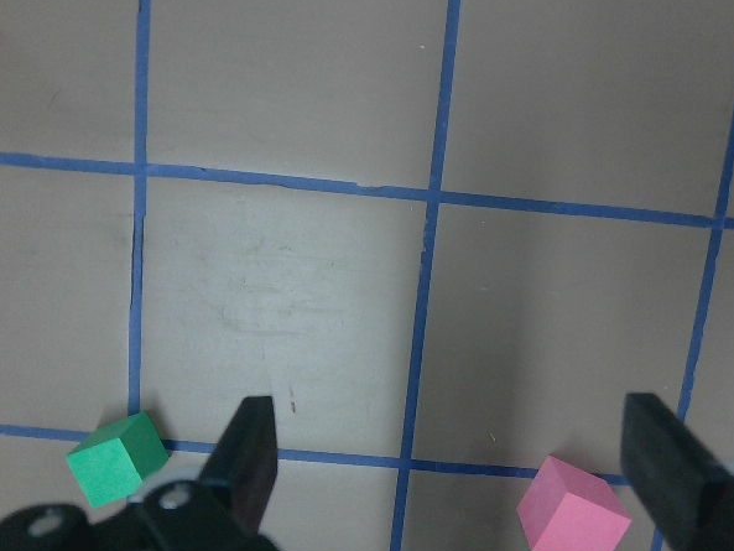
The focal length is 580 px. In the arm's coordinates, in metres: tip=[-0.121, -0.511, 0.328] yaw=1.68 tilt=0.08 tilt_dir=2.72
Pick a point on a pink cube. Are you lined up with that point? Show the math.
Pink cube: at (573, 518)
Spot straight below the gripper: (414, 259)
Offset right in the image ≈ 0.125 m
Offset up in the image ≈ -0.204 m
Image right, in the arm's axes = (cos(yaw), sin(yaw)) = (cos(1.68), sin(1.68)) = (-0.109, 0.994)
Image up, in the arm's axes = (-sin(yaw), cos(yaw)) = (-0.994, -0.109)
Move = offset right · image right + offset up · image up = 0.125 · (-0.109, 0.994) + (-0.204) · (-0.994, -0.109) = (0.189, 0.146) m
Target = tip + move = (-0.121, -0.511) + (0.189, 0.146) = (0.068, -0.365) m
Distance to move = √(0.189² + 0.146²) = 0.239 m
Lined up (within 0.02 m)? 0.239 ≥ 0.02, so no
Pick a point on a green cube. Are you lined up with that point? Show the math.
Green cube: at (121, 452)
Spot straight below the gripper: (414, 259)
Offset right in the image ≈ -0.230 m
Offset up in the image ≈ -0.143 m
Image right, in the arm's axes = (cos(yaw), sin(yaw)) = (cos(1.68), sin(1.68)) = (-0.109, 0.994)
Image up, in the arm's axes = (-sin(yaw), cos(yaw)) = (-0.994, -0.109)
Move = offset right · image right + offset up · image up = -0.230 · (-0.109, 0.994) + (-0.143) · (-0.994, -0.109) = (0.167, -0.213) m
Target = tip + move = (-0.121, -0.511) + (0.167, -0.213) = (0.046, -0.724) m
Distance to move = √(0.167² + (-0.213)²) = 0.271 m
Lined up (within 0.02 m)? 0.271 ≥ 0.02, so no
